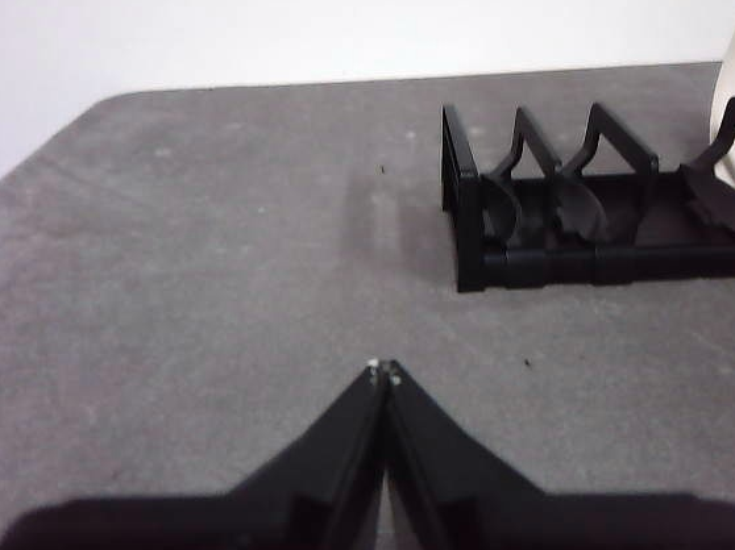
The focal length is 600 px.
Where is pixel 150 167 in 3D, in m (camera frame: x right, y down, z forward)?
(-0.195, -0.097, 0.544)

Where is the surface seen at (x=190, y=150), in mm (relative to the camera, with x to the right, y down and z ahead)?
(-168, -119, 573)

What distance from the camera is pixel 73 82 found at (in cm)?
73.1

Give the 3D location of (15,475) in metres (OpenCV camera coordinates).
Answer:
(-0.154, 0.088, 0.270)

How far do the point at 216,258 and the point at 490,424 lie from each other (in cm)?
22.2

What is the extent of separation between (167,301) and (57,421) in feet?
0.316

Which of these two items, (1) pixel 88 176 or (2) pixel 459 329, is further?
(1) pixel 88 176

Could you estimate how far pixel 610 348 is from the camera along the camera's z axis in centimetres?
31.1

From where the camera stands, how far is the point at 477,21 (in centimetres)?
70.4

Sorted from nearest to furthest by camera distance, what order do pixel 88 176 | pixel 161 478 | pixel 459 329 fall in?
pixel 161 478
pixel 459 329
pixel 88 176

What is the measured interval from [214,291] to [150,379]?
7.7 centimetres

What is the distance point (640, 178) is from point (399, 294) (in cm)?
15.3

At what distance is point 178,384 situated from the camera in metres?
0.309

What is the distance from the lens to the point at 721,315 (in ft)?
1.076

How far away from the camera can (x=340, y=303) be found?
357 millimetres

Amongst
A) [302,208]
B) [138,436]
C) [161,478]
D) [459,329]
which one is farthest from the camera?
[302,208]

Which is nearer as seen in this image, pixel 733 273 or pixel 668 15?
pixel 733 273

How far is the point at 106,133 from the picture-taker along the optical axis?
62.7cm

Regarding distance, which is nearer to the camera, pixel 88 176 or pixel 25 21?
pixel 88 176

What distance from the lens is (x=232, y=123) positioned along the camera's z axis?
63.1 centimetres

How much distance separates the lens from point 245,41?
710 mm

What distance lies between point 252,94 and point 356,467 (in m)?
0.683

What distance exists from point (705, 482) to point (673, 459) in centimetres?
1.4
